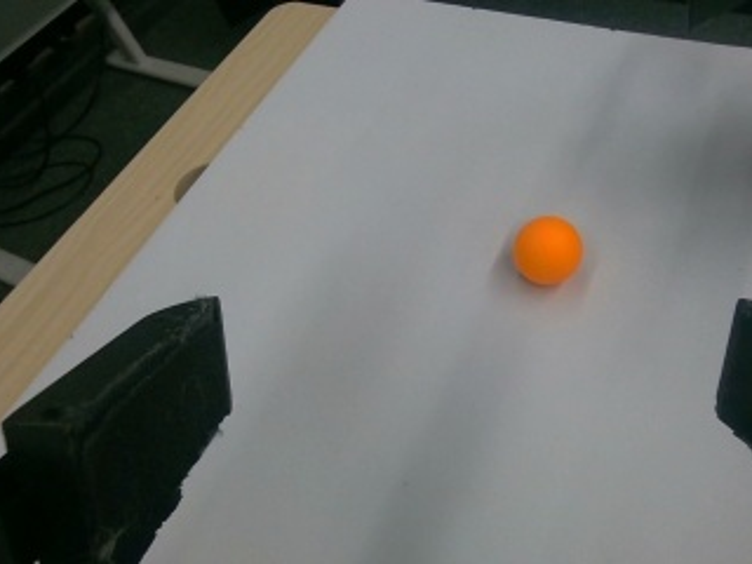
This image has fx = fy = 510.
Measured across, the orange ball comes to 0.04 m.
The distance from the camera to the orange ball is 0.28 m.
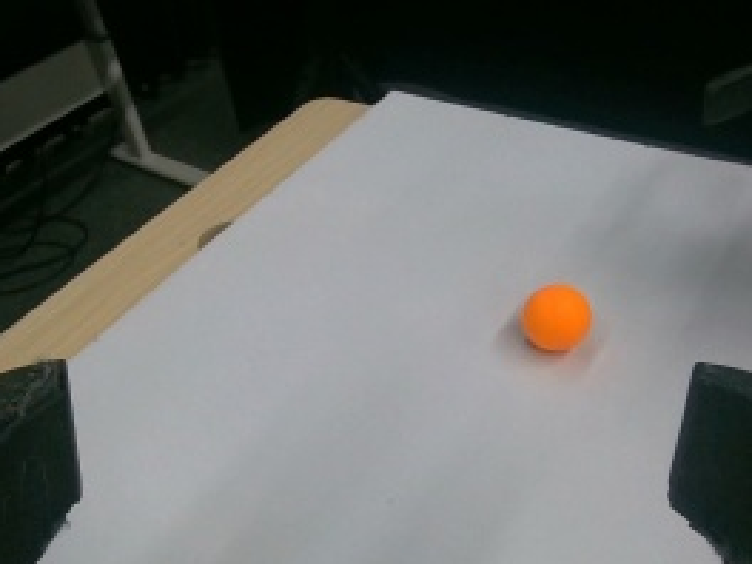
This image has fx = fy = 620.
The distance from the camera to the orange ball is 0.36 m.
